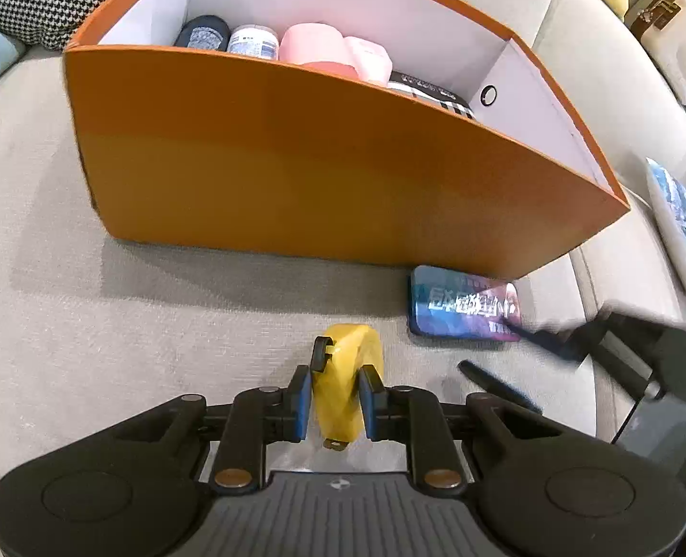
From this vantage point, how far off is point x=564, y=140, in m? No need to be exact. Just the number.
0.22

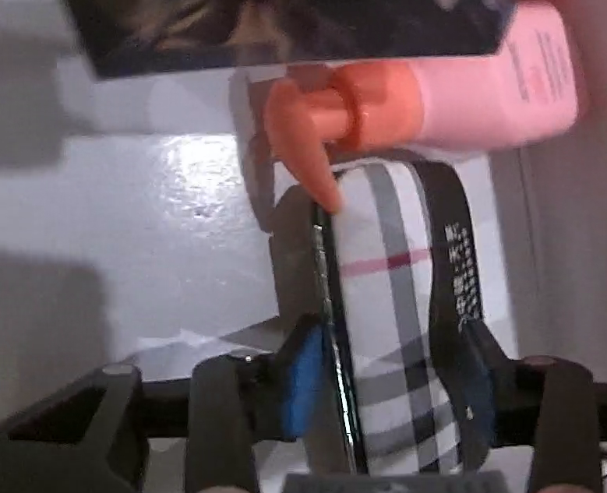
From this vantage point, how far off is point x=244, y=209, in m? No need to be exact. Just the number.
0.17

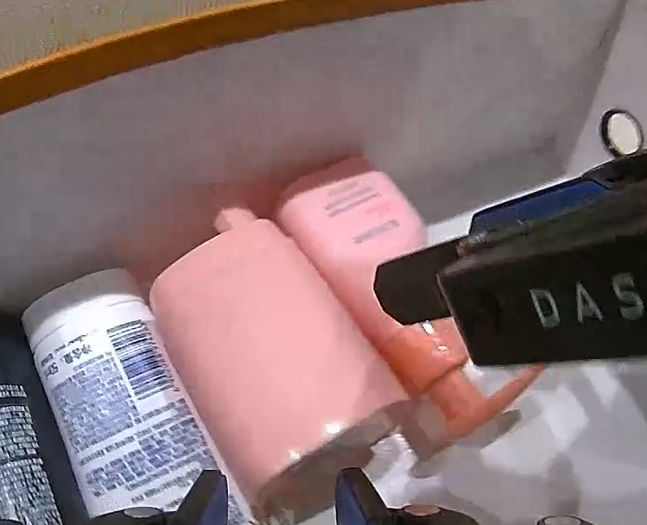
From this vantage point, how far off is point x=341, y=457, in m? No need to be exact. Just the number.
0.17

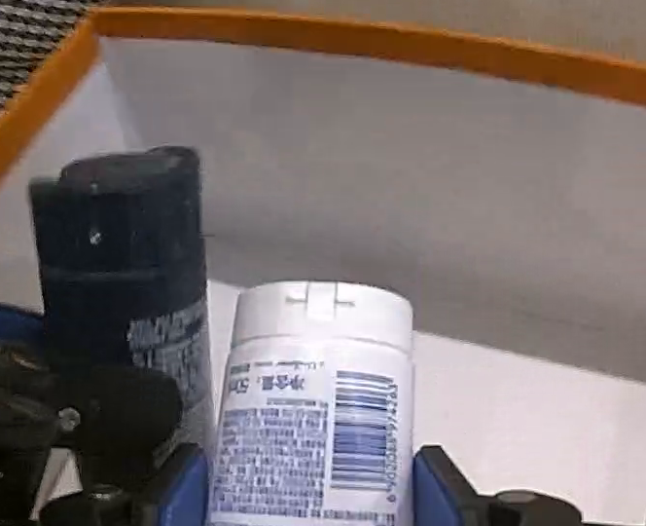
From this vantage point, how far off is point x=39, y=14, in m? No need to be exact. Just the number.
0.27

